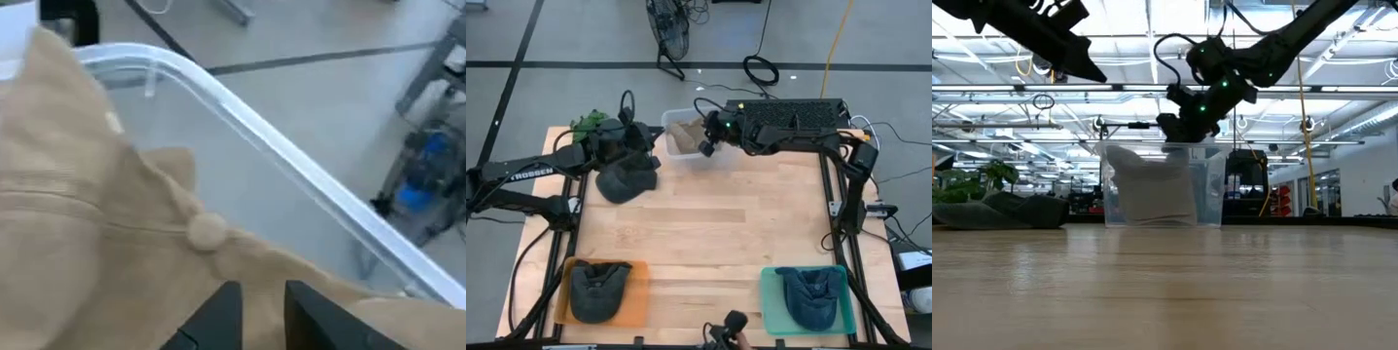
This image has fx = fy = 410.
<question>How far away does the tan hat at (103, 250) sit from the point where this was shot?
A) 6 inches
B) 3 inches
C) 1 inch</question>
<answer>A)</answer>
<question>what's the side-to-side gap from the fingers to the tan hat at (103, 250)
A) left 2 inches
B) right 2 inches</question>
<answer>A)</answer>
